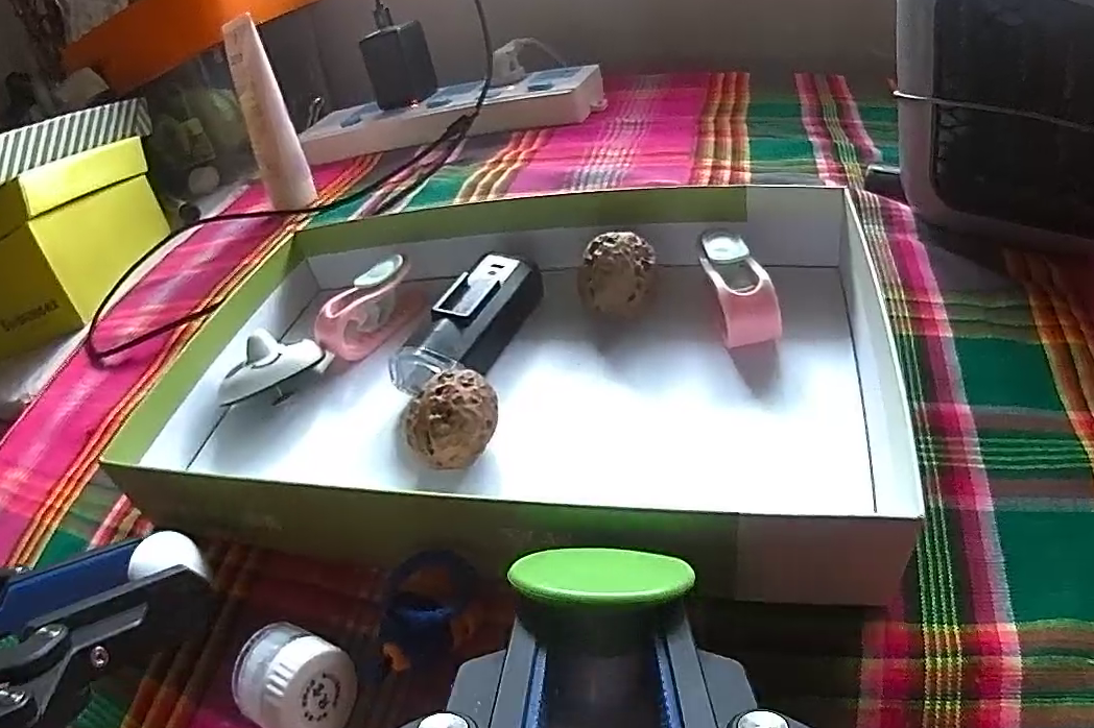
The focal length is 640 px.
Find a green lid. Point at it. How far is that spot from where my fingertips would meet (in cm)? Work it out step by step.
Where the fingertips would meet: at (597, 621), depth: about 12.9 cm
Green lid: at (553, 575), depth: about 11.1 cm
Ahead = object depth - fingertip depth = 11.1 - 12.9 = -1.8 cm
Right of the fingertips: about -0.8 cm
Down from the fingertips: about -1.4 cm
Total distance = sqrt(ahead^2 + right^2 + down^2) = sqrt((-1.8)^2 + (-0.8)^2 + (-1.4)^2) = 2.4 cm
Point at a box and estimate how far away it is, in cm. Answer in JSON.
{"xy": [774, 471], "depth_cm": 16.9}
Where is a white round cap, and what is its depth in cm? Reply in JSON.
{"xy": [292, 679], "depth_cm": 12.1}
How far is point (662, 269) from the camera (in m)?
0.242
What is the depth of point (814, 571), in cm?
13.0
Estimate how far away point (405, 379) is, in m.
0.205
